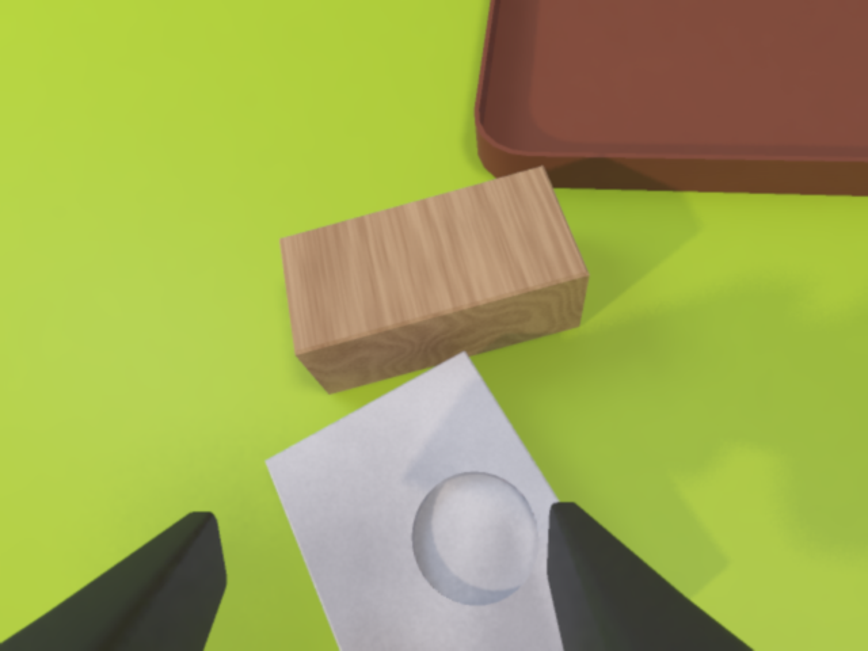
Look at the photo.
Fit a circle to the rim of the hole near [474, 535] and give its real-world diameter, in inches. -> 1.1
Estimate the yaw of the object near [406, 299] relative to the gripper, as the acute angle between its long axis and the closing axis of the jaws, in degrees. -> 12
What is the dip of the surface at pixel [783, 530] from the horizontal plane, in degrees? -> 0
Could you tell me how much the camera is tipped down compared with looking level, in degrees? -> 63
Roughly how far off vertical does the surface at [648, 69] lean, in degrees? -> 90
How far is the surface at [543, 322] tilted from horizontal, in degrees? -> 90
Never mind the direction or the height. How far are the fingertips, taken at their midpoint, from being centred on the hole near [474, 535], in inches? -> 0.6
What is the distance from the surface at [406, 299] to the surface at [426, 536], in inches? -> 2.2
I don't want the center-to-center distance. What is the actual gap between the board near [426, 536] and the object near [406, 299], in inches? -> 0.2
